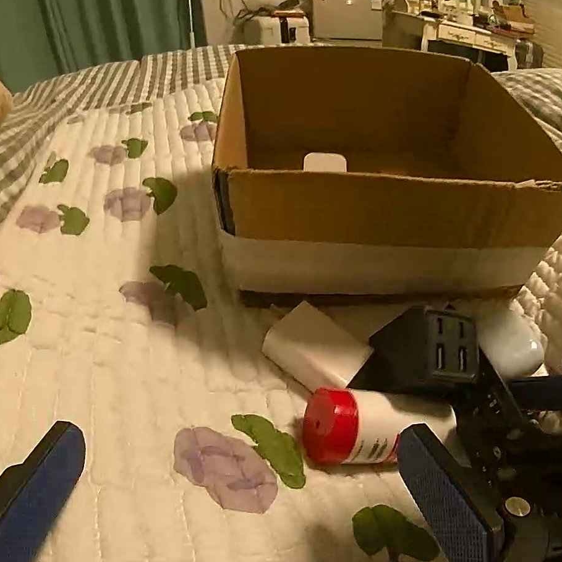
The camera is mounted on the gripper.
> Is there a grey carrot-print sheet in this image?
No
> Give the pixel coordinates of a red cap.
(348,433)
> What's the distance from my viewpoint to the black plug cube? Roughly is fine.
160 millimetres
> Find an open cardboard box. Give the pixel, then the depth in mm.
(379,203), 168 millimetres
